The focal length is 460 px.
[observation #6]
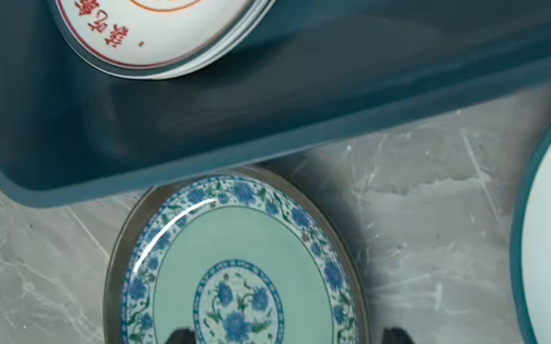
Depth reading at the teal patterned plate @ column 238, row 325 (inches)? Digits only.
10.3
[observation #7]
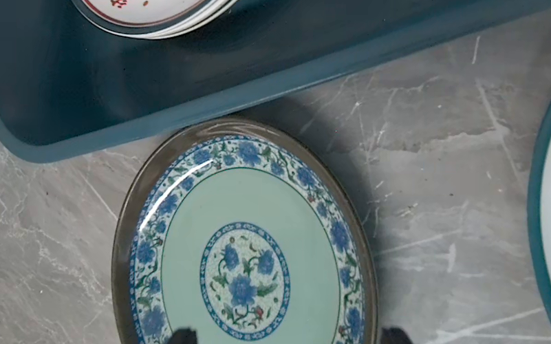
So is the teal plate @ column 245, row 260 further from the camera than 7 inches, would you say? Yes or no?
Yes.
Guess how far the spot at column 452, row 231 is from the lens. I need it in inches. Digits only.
8.0
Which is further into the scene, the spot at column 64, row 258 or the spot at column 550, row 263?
spot at column 64, row 258
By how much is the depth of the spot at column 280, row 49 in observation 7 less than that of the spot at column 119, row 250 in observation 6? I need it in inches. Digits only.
1.8
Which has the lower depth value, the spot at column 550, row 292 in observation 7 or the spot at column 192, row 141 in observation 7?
spot at column 550, row 292 in observation 7
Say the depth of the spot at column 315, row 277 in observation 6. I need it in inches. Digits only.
9.5
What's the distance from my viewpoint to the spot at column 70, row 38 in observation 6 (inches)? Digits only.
10.3
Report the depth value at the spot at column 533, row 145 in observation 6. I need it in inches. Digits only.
8.0
